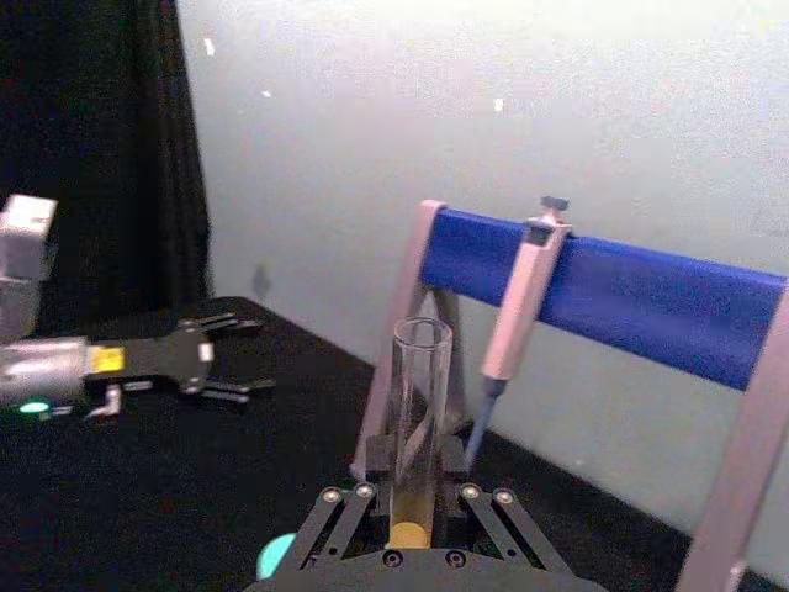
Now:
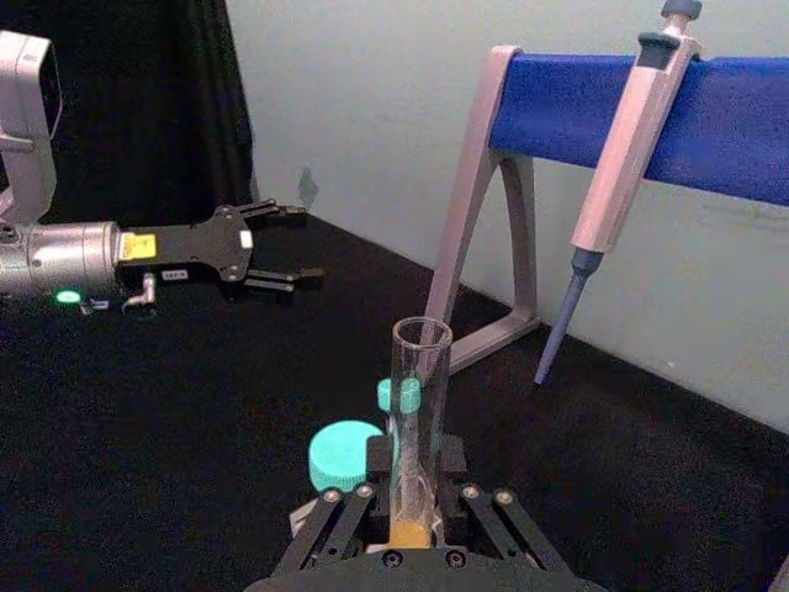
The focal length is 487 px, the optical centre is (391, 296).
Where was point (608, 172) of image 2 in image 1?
[508, 317]
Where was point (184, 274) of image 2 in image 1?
[145, 385]
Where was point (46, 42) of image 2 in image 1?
[49, 204]
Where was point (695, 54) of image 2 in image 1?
[568, 234]
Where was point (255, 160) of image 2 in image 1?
[212, 253]
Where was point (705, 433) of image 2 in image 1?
[606, 528]
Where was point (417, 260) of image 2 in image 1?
[362, 358]
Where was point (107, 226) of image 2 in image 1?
[78, 341]
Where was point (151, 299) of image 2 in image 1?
[114, 410]
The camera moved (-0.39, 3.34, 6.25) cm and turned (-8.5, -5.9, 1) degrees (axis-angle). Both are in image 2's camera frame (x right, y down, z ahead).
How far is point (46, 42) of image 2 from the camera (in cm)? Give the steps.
Match in image 1: (49, 204)
Lens distortion: small
Corrected for the turn = (49, 204) rotated by (8.5, 5.9, -1) degrees = (106, 141)
Disparity in y = 141 - 42 = 99 px
Pixels from centre = 141 - 296 = -155 px
Depth = (focal length * move down - pixels from centre * move ahead) / disparity = (487 * 3.34 - (-155) * 6.25) / 99 = (1626.58 - (-968.75)) / 99 = 2595.33 / 99 = 26.2 cm
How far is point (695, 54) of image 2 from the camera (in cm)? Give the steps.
Match in image 1: (568, 234)
Lens distortion: small
Corrected for the turn = (568, 234) rotated by (8.5, 5.9, -1) degrees = (632, 150)
Disparity in y = 150 - 54 = 96 px
Pixels from centre = 150 - 296 = -146 px
Depth = (focal length * move down - pixels from centre * move ahead) / disparity = (487 * 3.34 - (-146) * 6.25) / 96 = (1626.58 - (-912.5)) / 96 = 2539.08 / 96 = 26.4 cm
